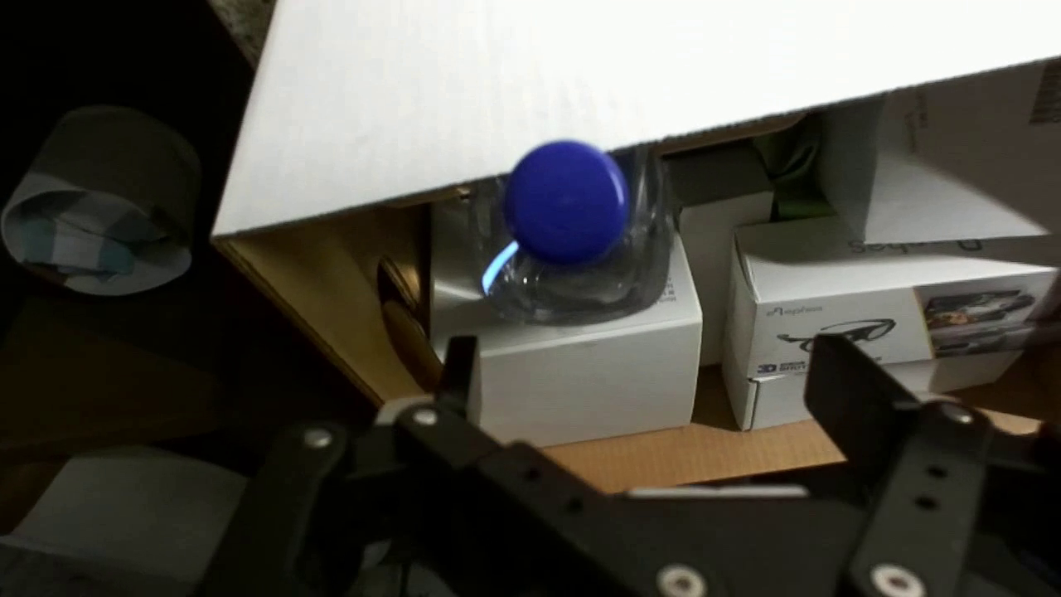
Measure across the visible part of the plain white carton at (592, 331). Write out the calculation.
True span ≈ 14.6 cm
Edge pixels: (431, 318), (699, 341)
Span in the image = √((699 - 431)² + (341 - 318)²) = 269 px
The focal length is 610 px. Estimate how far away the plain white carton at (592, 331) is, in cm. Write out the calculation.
Depth = focal length · true span / span in the image = 610 · 14.6 / 269 = 33.1 cm
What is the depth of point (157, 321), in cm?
161.6
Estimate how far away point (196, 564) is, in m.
2.14
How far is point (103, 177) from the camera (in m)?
1.37
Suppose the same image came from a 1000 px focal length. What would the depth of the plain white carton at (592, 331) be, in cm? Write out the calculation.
Depth = focal length · true span / span in the image = 1000 · 14.6 / 269 = 54.3 cm
